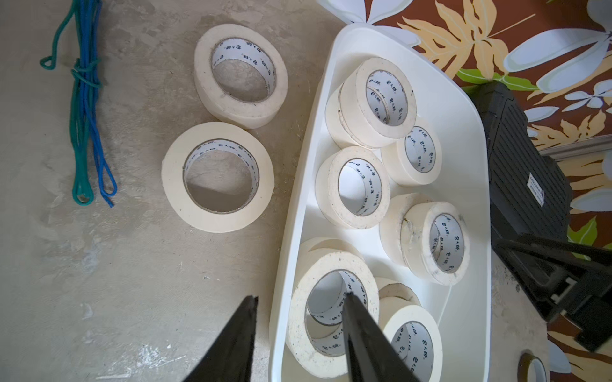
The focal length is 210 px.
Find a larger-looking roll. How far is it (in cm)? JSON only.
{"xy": [370, 110], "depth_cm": 29.2}
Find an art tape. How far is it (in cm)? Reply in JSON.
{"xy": [353, 158], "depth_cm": 31.5}
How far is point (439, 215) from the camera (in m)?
0.319
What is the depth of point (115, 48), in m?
0.243
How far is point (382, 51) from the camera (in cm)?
32.0
